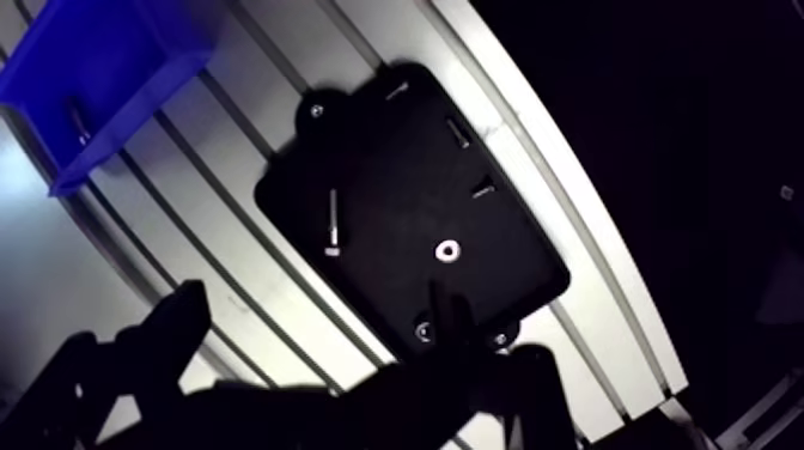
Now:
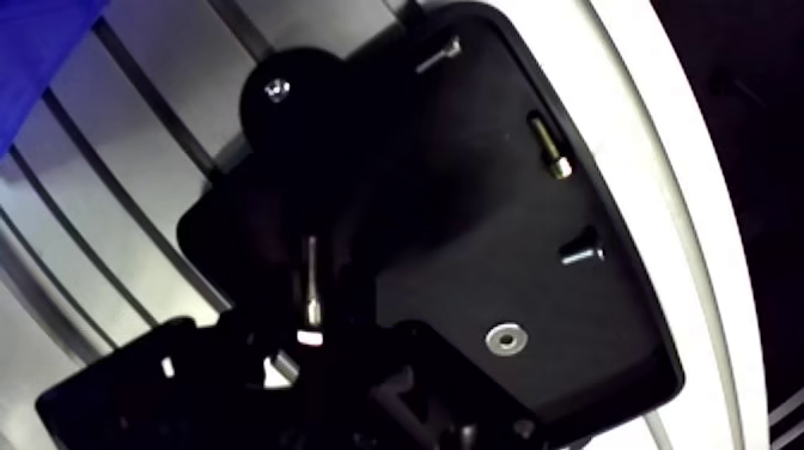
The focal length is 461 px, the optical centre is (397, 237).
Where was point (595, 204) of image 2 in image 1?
[487, 162]
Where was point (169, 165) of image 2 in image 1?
[245, 156]
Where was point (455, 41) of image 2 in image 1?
[405, 83]
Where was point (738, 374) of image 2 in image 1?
[621, 280]
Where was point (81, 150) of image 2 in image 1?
[182, 149]
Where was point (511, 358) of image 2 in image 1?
[453, 264]
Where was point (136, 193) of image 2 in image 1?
[221, 174]
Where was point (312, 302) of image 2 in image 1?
[334, 230]
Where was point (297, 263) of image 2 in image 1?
[323, 209]
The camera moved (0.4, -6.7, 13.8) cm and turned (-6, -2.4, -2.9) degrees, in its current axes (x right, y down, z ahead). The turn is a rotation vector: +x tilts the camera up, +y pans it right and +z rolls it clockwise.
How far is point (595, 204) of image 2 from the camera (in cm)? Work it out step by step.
In image 1: (487, 162)
Lens distortion: too large to triangulate
Depth ~ 15.9 cm
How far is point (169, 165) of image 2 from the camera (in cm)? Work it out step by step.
In image 1: (245, 156)
Lens distortion: too large to triangulate
Depth ~ 17.7 cm
